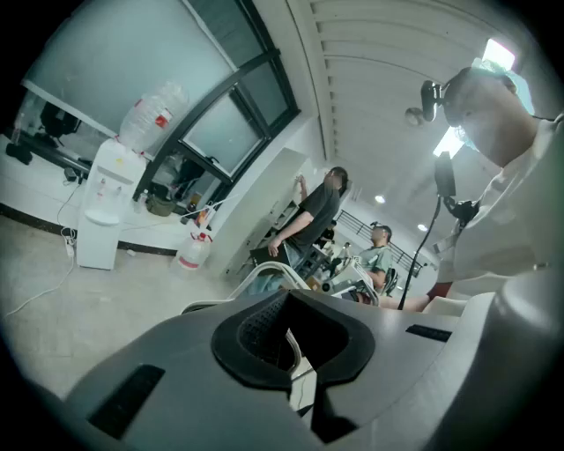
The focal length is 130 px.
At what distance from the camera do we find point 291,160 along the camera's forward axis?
4.940 feet

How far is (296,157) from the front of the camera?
4.892 feet

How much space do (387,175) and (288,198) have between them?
202.5cm

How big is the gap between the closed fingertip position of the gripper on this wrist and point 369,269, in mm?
1489

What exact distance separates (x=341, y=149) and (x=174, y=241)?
3.109m

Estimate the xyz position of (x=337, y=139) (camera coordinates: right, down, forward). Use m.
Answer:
(1.005, -1.630, 2.161)

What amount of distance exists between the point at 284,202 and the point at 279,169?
1.313 ft

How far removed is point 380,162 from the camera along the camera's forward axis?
6.337ft

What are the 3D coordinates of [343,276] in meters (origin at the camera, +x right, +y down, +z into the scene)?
(0.118, 0.102, 0.246)

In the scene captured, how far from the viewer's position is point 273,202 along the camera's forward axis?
145.0 cm

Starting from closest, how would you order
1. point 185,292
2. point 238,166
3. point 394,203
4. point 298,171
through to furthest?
point 185,292, point 298,171, point 238,166, point 394,203

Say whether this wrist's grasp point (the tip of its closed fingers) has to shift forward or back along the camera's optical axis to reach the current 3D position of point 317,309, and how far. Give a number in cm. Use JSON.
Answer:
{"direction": "back", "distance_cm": 3.5}

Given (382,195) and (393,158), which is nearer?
(393,158)

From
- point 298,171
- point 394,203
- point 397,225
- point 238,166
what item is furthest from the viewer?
point 397,225

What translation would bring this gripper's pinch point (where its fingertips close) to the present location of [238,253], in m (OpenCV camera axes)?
(-0.542, 0.266, 1.367)

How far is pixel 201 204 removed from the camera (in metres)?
1.751

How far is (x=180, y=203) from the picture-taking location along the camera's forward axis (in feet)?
5.016

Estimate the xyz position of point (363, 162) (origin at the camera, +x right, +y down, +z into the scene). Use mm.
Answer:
(1545, -1243, 2247)

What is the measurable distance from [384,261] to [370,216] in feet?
8.982

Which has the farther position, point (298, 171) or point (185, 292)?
point (298, 171)

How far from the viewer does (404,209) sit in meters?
2.430

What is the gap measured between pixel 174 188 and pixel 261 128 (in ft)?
4.395

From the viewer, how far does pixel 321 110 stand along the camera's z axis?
156.4 cm

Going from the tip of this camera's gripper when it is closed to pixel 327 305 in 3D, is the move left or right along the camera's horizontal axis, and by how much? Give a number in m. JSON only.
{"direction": "right", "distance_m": 0.021}

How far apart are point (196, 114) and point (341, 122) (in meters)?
2.049

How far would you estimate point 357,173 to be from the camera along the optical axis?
105.78 inches
